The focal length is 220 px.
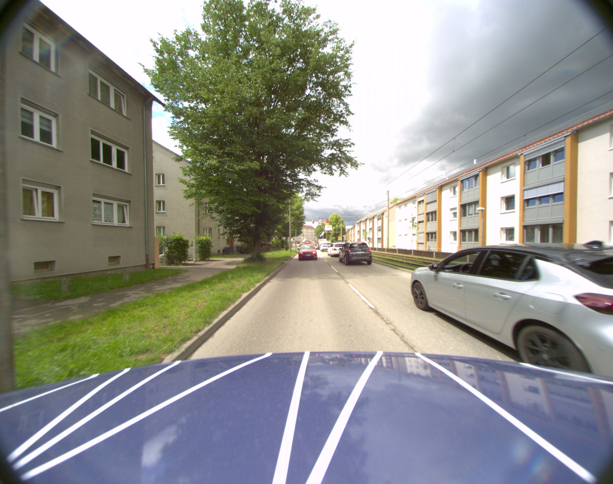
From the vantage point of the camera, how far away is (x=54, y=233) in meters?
7.55

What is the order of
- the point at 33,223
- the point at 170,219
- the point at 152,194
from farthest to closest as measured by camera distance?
1. the point at 170,219
2. the point at 152,194
3. the point at 33,223

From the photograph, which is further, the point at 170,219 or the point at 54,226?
the point at 170,219

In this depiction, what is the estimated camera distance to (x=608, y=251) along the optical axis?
11.9 metres

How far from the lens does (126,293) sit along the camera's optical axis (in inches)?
278

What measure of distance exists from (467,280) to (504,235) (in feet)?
67.6

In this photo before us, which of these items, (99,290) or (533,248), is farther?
(533,248)

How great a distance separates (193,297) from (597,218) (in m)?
21.1

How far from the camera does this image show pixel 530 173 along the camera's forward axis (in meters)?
15.8

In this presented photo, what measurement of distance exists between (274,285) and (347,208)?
95.8 ft

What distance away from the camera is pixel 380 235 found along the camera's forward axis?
160 ft

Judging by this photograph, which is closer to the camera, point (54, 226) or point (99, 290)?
point (99, 290)

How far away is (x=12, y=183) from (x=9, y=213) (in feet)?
3.02

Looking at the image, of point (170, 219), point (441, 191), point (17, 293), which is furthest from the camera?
point (441, 191)

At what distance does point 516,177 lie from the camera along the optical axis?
56.4ft

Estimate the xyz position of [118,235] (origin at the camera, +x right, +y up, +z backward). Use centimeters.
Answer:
(-867, 42, -985)

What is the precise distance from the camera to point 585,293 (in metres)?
2.00

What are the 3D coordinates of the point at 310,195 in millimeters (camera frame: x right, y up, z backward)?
(223, 3759, -16626)

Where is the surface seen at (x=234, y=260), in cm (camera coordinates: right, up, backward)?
(-662, -147, -1961)

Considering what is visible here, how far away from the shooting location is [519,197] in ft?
55.7

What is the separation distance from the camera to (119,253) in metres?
9.88

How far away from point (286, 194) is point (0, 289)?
12.6m

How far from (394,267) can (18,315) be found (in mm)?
15103
